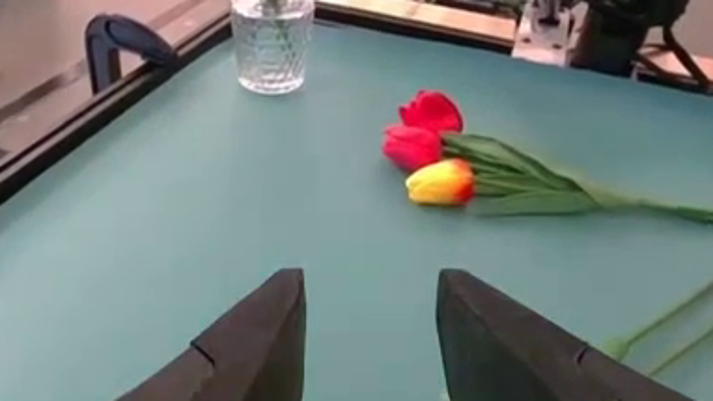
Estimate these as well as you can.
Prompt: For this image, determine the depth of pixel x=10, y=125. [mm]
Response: 1979

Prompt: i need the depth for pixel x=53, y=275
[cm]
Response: 34.0

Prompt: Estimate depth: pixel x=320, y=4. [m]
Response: 0.674

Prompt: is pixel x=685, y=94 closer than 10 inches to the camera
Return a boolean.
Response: False

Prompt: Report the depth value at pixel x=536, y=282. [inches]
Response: 14.6

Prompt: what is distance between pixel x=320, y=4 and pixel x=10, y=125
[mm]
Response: 1730

